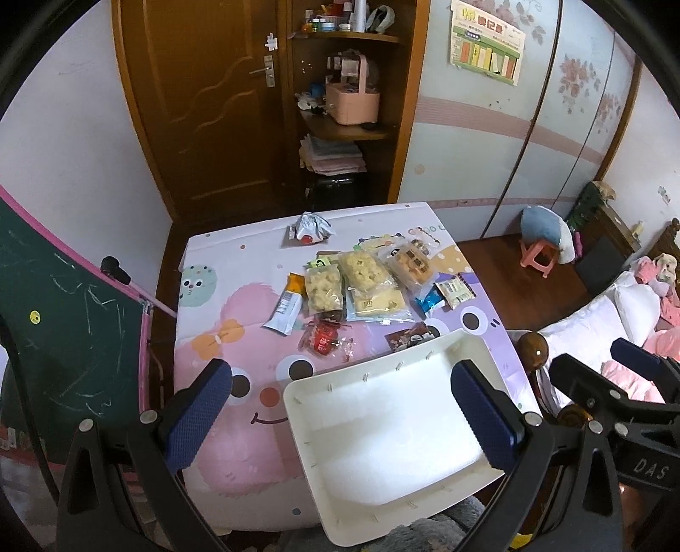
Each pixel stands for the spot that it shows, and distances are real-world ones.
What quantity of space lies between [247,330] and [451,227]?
134.1cm

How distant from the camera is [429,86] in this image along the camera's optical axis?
0.70 meters

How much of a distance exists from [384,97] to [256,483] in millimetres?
1222

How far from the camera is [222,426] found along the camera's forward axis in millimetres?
362

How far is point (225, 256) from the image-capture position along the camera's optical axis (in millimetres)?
568

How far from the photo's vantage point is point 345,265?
0.49 metres

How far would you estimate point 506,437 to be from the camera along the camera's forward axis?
6.1 centimetres

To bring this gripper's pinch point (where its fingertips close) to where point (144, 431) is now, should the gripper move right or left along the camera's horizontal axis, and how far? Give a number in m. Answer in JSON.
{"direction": "left", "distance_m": 0.060}

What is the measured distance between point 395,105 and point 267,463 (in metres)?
1.11

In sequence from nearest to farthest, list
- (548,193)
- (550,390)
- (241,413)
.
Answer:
1. (241,413)
2. (550,390)
3. (548,193)

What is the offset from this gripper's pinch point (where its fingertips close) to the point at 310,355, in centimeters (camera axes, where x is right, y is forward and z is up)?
(-4.8, 31.4, -8.3)

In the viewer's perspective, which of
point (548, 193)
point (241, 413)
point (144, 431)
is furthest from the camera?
point (548, 193)

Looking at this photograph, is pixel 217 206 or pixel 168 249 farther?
pixel 217 206

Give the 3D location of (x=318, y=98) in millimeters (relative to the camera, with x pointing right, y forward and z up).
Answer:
(-103, 1075, 968)

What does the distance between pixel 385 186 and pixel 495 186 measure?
70.4cm

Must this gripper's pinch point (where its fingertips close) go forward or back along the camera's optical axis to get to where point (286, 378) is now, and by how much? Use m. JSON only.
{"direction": "forward", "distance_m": 0.288}

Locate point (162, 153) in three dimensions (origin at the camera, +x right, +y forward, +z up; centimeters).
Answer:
(-104.0, 113.5, 79.7)

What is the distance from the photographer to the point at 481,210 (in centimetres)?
135.4

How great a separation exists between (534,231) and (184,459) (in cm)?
184.5

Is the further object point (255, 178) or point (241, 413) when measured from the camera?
point (255, 178)

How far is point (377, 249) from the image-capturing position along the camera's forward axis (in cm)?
59.0

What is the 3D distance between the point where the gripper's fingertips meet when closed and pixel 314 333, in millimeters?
314

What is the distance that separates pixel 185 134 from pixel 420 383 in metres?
1.60

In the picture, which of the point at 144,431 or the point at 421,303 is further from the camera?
the point at 421,303

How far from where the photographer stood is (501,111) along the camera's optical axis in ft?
2.64

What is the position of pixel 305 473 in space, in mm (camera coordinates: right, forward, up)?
(-41, 268, -234)

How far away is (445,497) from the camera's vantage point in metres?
0.26
